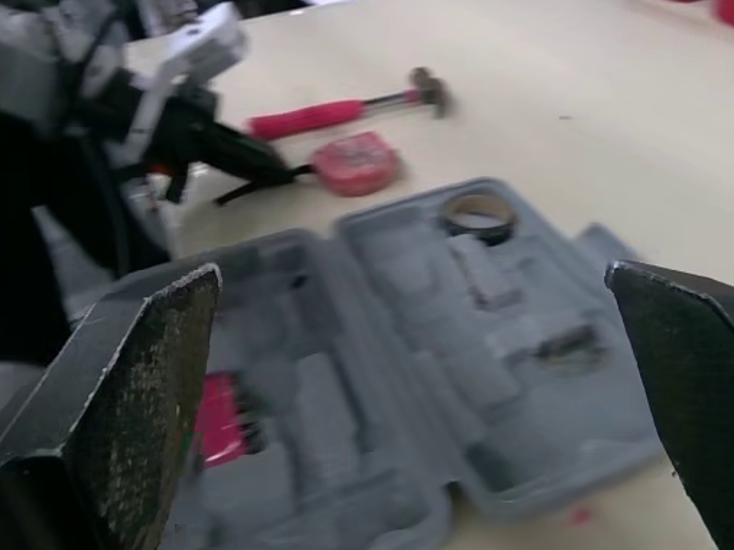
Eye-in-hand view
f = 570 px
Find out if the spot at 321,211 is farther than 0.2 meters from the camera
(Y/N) Y
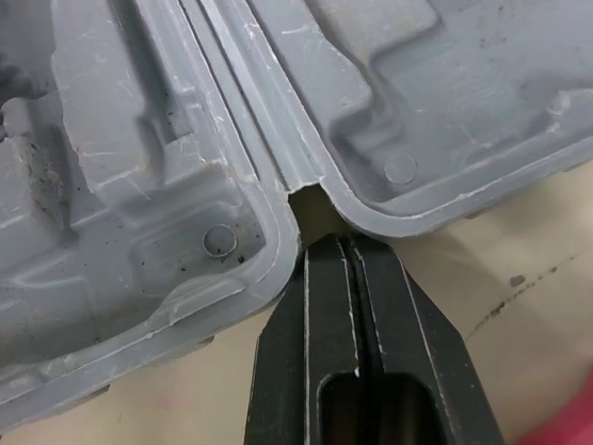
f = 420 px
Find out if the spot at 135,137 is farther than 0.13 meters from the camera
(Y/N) N
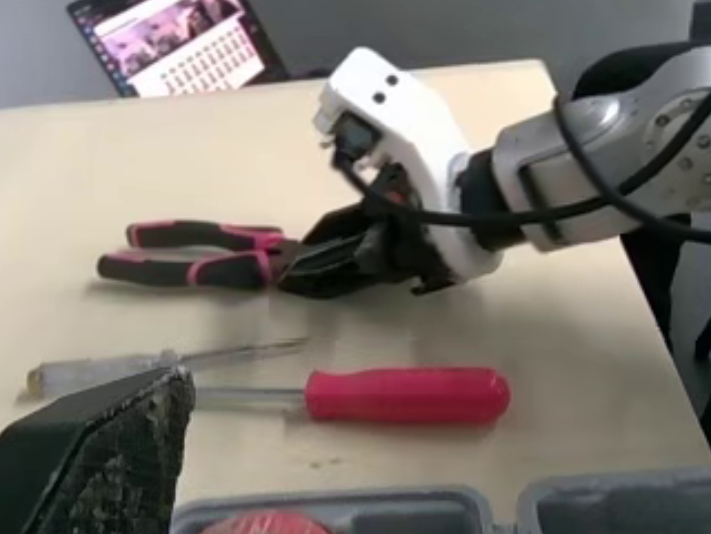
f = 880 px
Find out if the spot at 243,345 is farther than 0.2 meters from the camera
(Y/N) Y
